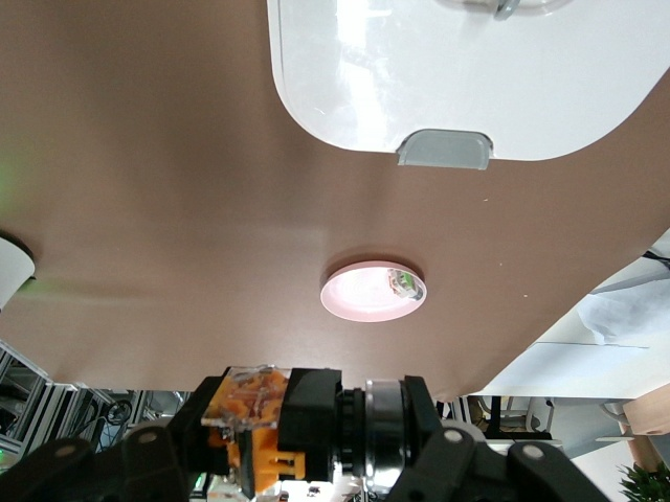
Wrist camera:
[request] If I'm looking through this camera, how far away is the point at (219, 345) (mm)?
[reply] 910 millimeters
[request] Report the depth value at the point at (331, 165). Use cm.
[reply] 48.8 centimeters
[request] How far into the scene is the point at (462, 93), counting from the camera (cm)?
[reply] 24.8 centimeters
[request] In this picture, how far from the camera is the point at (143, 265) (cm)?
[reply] 65.0 centimeters
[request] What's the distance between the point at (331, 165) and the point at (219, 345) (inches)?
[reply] 23.0 inches
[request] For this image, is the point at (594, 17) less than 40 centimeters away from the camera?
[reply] Yes
